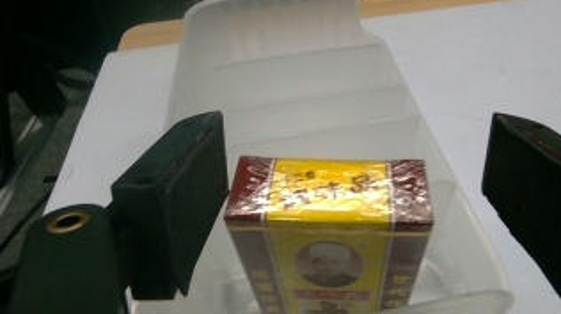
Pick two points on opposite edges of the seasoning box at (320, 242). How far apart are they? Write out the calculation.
Real span ≈ 5.5 cm
Edge pixels: (234, 241), (424, 245)
Span in the image = sqrt((424 - 234)^2 + (245 - 241)^2) = 190 px
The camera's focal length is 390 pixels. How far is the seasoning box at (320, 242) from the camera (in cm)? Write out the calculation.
Depth = focal length * real span / span in the image = 390 * 5.5 / 190 = 11.3 cm
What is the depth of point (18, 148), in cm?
118.8
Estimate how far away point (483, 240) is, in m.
0.180
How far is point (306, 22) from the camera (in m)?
0.300
